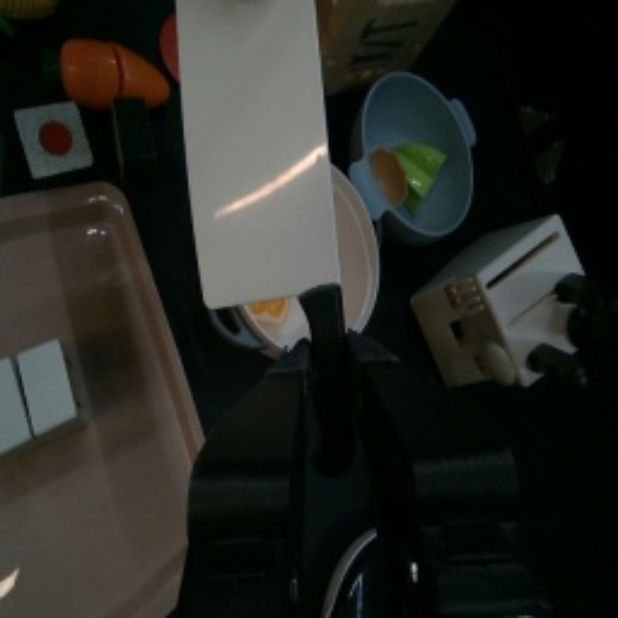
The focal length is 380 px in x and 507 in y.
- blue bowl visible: YES
